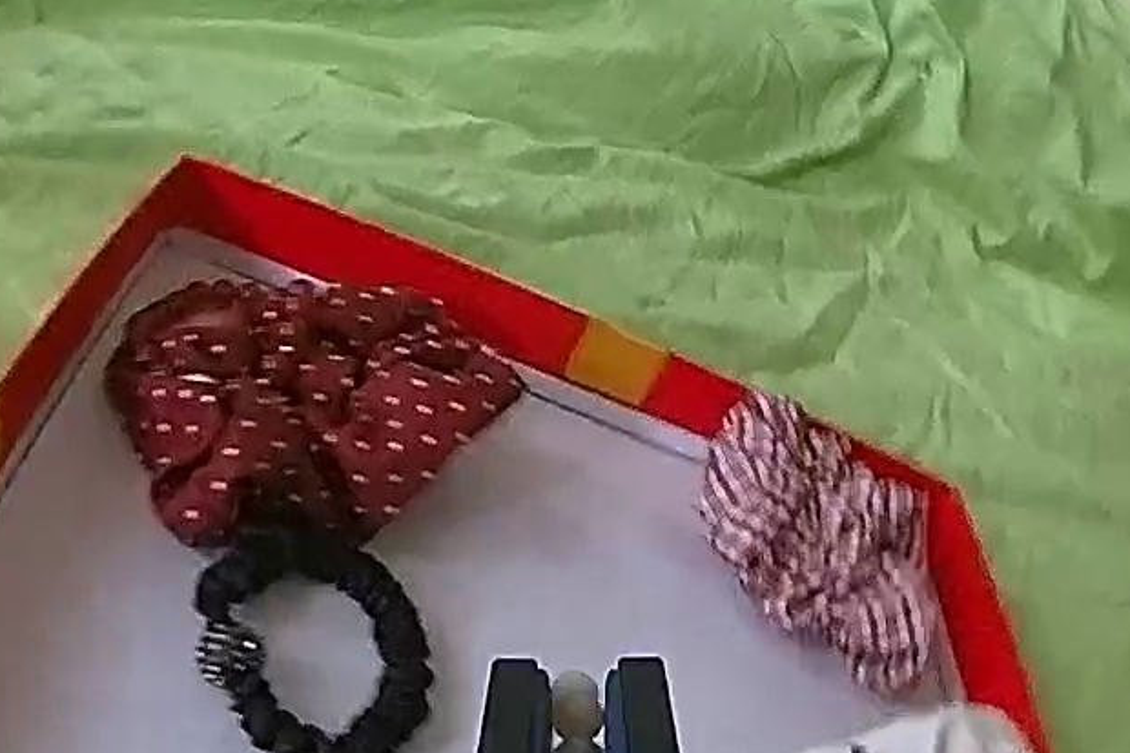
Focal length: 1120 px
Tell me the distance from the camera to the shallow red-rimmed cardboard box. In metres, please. 0.302 m
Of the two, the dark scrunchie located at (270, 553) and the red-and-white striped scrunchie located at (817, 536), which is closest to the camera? the dark scrunchie
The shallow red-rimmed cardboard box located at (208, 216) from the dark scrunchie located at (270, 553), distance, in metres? 0.118 m
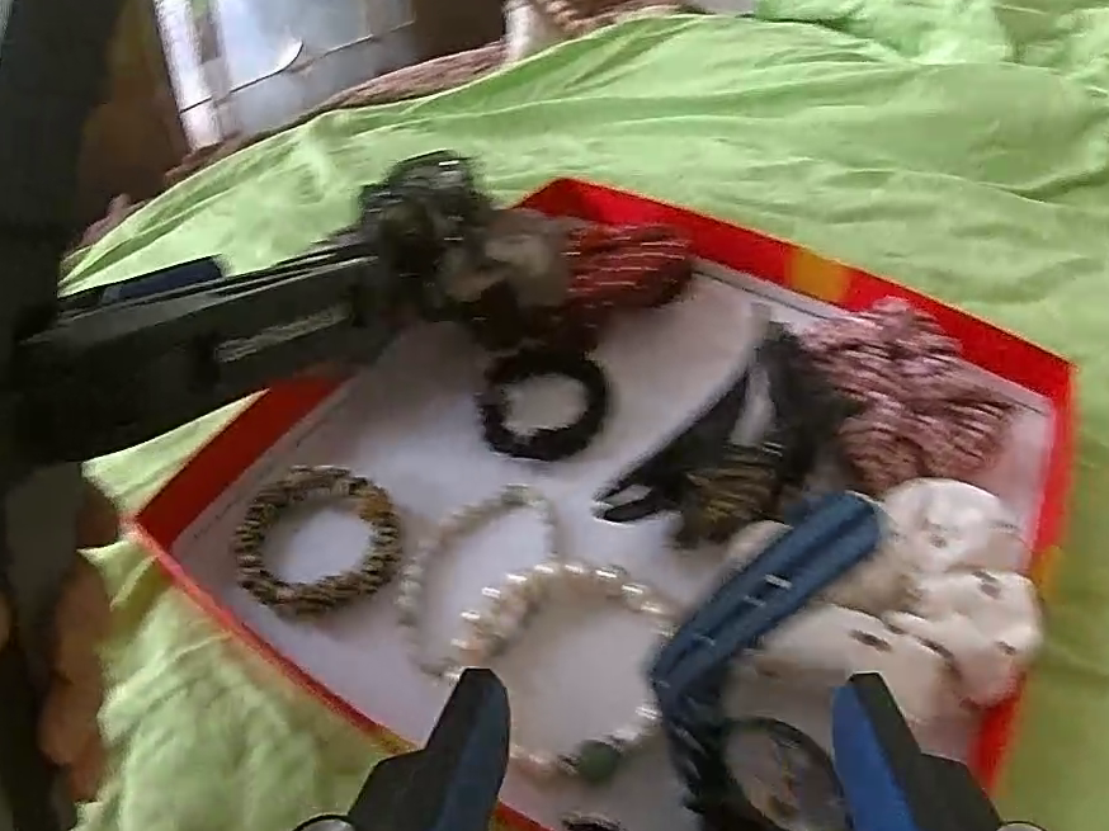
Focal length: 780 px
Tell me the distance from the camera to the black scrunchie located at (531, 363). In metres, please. 0.299 m
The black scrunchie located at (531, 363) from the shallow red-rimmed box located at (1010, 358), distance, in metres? 0.204 m
